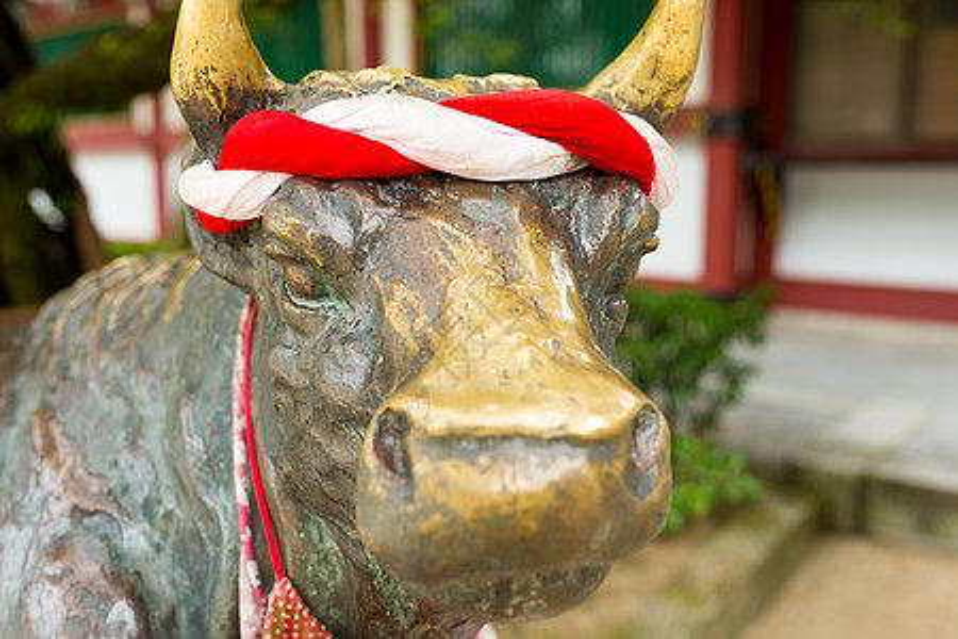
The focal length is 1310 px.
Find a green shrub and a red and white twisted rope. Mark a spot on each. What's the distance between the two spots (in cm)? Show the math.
Green shrub: at (695, 386), depth ≈ 336.9 cm
Red and white twisted rope: at (426, 145), depth ≈ 105.8 cm
Difference in the image plane ≈ 67.5 cm
Depth difference = 336.9 − 105.8 = 231.1 cm
Total distance = √(difference in the image plane² + depth difference²) = √(67.5² + 231.1²) = 240.8 cm
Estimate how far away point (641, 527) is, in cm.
98.0
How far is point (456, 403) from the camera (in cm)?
95.8
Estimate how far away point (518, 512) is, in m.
0.94
